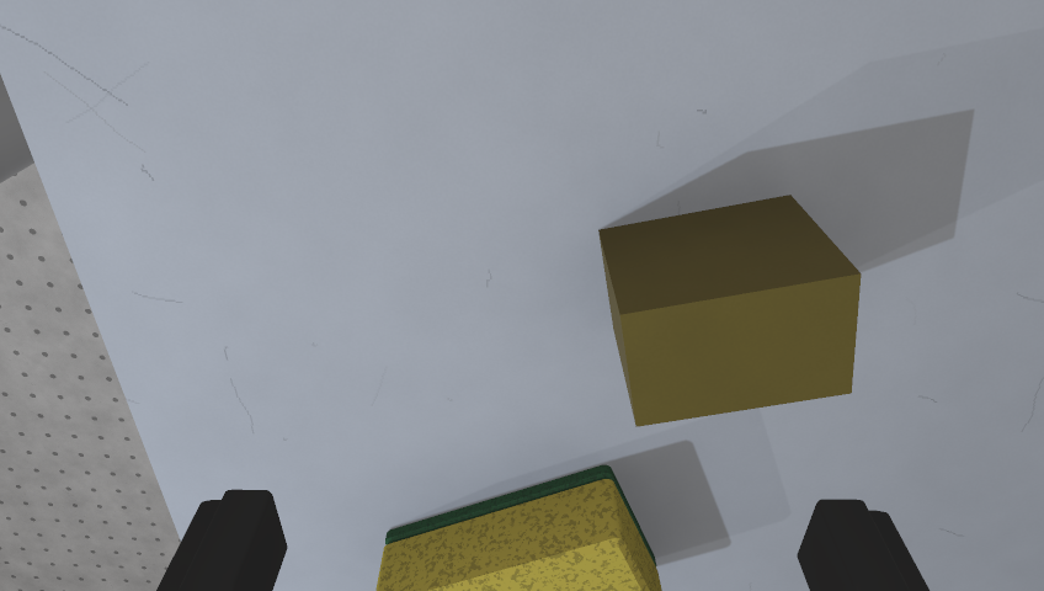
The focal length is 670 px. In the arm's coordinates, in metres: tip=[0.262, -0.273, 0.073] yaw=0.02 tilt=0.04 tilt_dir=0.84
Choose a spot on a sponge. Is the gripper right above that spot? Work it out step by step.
Sponge: at (527, 543)
Spot straight below the gripper: (525, 200)
Offset right in the image ≈ 0.002 m
Offset up in the image ≈ -0.120 m
Image right, in the arm's axes = (cos(yaw), sin(yaw)) = (cos(0.02), sin(0.02)) = (1.000, 0.020)
Image up, in the arm's axes = (-sin(yaw), cos(yaw)) = (-0.020, 1.000)
Move = offset right × image right + offset up × image up = 0.002 × (1.000, 0.020) + (-0.120) × (-0.020, 1.000) = (0.004, -0.120) m
Target = tip + move = (0.262, -0.273) + (0.004, -0.120) = (0.266, -0.393) m
Length of the move = √(0.004² + (-0.120)²) = 0.120 m
Lined up (within 0.02 m)? 0.120 ≥ 0.02, so no
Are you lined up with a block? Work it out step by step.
Block: at (730, 310)
Spot straight below the gripper: (525, 200)
Offset right in the image ≈ 0.049 m
Offset up in the image ≈ -0.009 m
Image right, in the arm's axes = (cos(yaw), sin(yaw)) = (cos(0.02), sin(0.02)) = (1.000, 0.020)
Image up, in the arm's axes = (-sin(yaw), cos(yaw)) = (-0.020, 1.000)
Move = offset right × image right + offset up × image up = 0.049 × (1.000, 0.020) + (-0.009) × (-0.020, 1.000) = (0.049, -0.008) m
Target = tip + move = (0.262, -0.273) + (0.049, -0.008) = (0.311, -0.281) m
Length of the move = √(0.049² + (-0.008)²) = 0.050 m
Lined up (within 0.02 m)? 0.050 ≥ 0.02, so no
